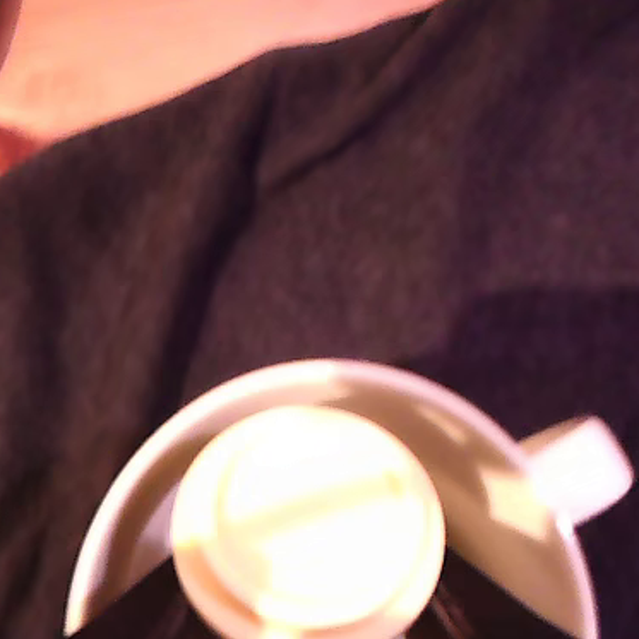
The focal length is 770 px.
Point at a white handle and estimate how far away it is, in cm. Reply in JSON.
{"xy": [581, 463], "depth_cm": 14.2}
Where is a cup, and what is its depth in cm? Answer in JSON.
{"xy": [115, 540], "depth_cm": 12.1}
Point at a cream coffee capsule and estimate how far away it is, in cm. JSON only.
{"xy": [307, 523], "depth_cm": 9.5}
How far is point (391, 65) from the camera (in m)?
0.221
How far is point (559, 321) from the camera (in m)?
0.219
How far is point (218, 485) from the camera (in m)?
0.098
